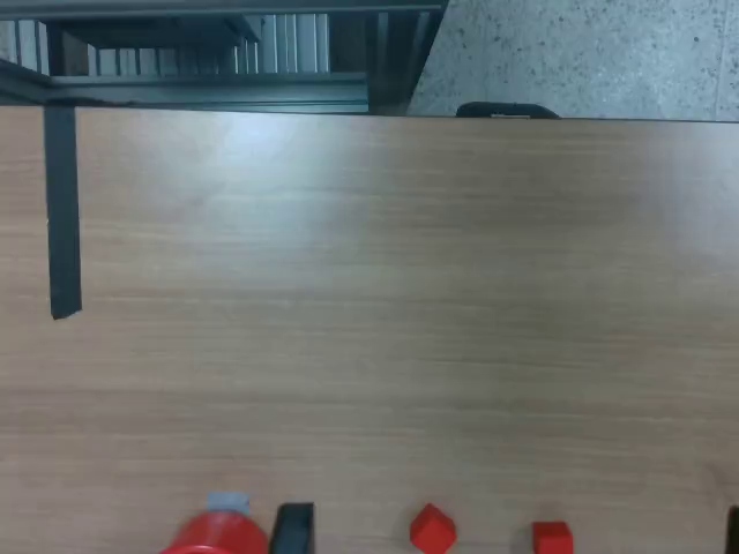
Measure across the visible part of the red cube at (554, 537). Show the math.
Physical size ≈ 2.7 cm
Opposite edges: (534, 537), (572, 537)
Size in pixels = 572 - 534 = 38 px
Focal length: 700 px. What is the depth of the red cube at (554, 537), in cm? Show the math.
Distance = focal length · physical size / size in pixels = 700 · 2.7 / 38 = 49.7 cm
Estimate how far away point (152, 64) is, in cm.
103.5
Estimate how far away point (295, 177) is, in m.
0.524
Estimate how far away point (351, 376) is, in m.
0.541
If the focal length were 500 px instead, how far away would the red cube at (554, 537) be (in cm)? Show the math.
Distance = focal length · physical size / size in pixels = 500 · 2.7 / 38 = 35.5 cm
